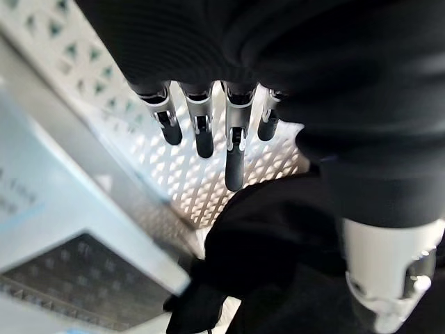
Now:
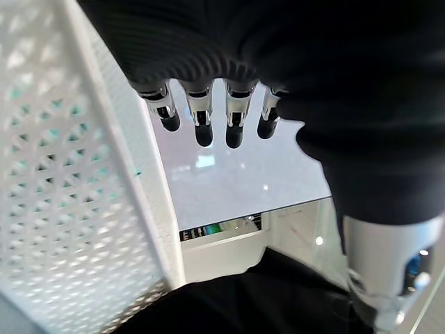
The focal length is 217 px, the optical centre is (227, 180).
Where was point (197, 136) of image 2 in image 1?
moved
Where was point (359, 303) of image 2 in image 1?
on the gripper
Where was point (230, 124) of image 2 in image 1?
moved
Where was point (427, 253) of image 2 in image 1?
on the gripper
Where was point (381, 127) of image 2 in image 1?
on the gripper
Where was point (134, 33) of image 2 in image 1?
on the gripper
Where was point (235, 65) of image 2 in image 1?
on the gripper
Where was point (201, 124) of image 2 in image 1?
moved
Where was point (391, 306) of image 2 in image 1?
on the gripper
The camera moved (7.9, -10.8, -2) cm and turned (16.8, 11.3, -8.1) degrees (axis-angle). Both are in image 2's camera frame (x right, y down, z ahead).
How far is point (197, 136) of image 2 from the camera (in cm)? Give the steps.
Match in image 1: it moved, so can't triangulate
Depth ≈ 17.4 cm
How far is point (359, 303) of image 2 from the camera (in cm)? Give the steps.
Match in image 1: it moves with the camera, so can't triangulate
Depth ≈ 9.8 cm
